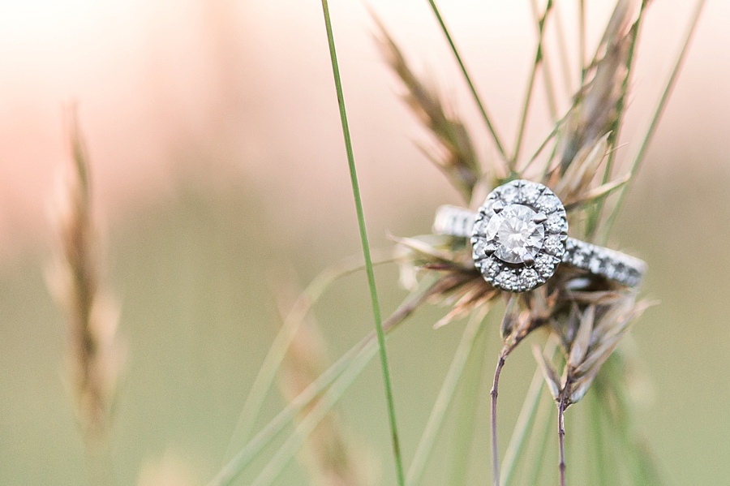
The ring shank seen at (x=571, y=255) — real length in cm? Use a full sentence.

At its longest, the ring shank seen at (x=571, y=255) measures roughly 2.1 cm.

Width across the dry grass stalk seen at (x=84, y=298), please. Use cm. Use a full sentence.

Edge to edge, the dry grass stalk seen at (x=84, y=298) spans 0.6 cm.

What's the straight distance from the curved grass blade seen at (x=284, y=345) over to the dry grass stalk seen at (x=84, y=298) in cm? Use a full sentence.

The 3D distance between the curved grass blade seen at (x=284, y=345) and the dry grass stalk seen at (x=84, y=298) comes to 2.3 cm.

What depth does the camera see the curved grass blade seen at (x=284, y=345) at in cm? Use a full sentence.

The camera's distance to the curved grass blade seen at (x=284, y=345) comes out to 9.1 cm.

